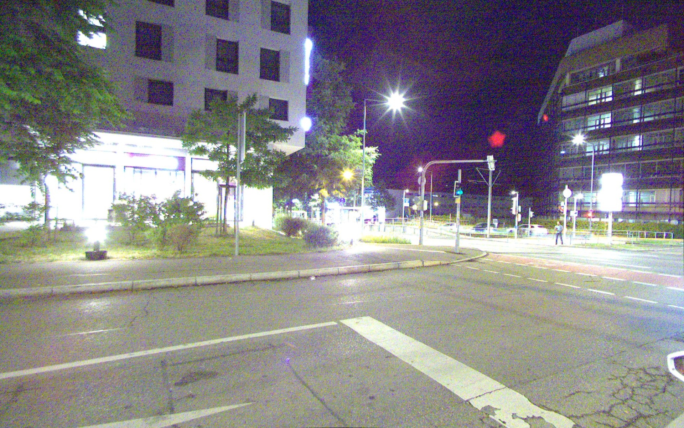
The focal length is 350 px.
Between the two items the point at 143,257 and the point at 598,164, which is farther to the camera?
the point at 598,164

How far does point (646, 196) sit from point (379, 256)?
56255 millimetres

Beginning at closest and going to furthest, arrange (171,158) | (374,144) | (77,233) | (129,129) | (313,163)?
(77,233)
(129,129)
(171,158)
(313,163)
(374,144)

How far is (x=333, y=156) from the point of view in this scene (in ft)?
96.1

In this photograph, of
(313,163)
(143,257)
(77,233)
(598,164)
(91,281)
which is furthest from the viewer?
(598,164)

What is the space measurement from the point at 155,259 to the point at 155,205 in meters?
3.89

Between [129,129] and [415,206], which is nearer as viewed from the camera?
[129,129]

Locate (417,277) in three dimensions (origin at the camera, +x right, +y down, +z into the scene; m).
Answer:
(1.69, 1.36, 8.16)

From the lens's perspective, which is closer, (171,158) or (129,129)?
(129,129)

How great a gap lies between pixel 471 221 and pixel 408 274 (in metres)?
67.0

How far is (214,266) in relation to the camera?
7.80 metres

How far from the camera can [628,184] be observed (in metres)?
50.5

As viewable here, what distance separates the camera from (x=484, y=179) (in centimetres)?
3840

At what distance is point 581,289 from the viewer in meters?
7.43

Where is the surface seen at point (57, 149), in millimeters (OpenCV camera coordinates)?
(-8488, -1899, 10359)

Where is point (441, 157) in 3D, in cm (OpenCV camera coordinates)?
(636, -370, 2290)

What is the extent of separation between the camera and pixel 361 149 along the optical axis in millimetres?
28472

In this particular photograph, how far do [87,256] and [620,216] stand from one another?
2298 inches

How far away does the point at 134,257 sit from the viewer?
322 inches

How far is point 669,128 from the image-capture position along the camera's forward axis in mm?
46087

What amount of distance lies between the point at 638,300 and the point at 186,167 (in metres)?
19.7

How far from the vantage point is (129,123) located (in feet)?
59.8

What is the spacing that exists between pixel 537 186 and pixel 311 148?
6799cm
